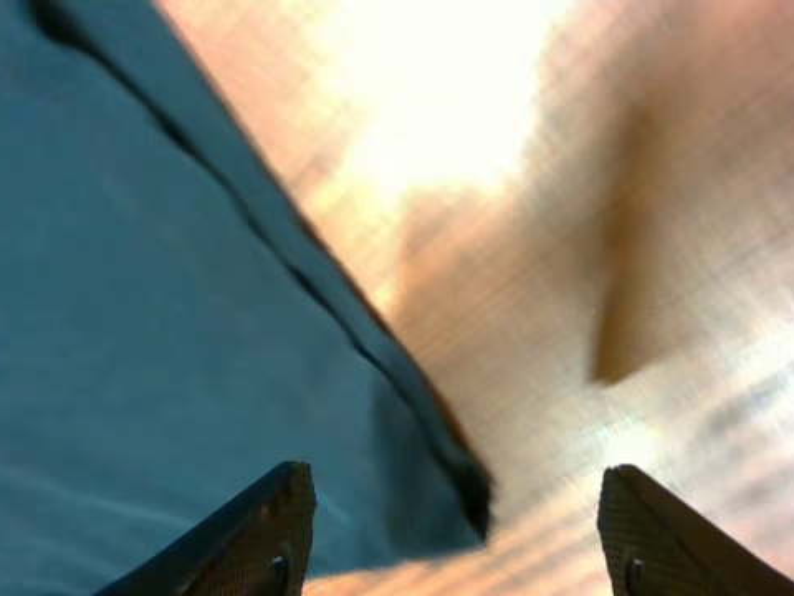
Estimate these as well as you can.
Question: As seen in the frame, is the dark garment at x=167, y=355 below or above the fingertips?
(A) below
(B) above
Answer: B

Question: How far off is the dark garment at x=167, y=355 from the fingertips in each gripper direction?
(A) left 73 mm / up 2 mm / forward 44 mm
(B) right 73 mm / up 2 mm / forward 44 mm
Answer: A

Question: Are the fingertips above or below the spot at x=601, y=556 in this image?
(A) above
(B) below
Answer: A

